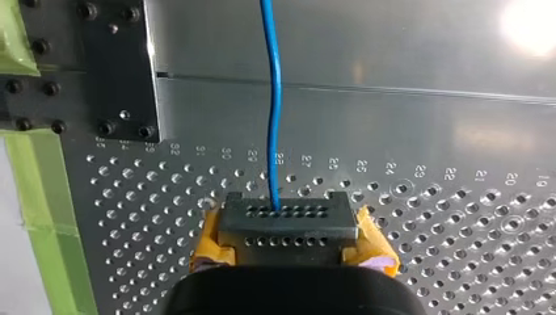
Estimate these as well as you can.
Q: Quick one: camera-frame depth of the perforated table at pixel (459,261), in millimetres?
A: 302mm
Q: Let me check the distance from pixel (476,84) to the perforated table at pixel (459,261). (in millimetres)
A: 136mm
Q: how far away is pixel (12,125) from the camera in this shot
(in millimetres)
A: 311mm
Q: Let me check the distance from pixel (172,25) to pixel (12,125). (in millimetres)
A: 160mm
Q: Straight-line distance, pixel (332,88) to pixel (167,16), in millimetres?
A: 118mm
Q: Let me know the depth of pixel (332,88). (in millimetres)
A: 263mm
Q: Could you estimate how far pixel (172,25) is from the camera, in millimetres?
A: 261mm
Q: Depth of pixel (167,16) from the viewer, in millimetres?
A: 259mm
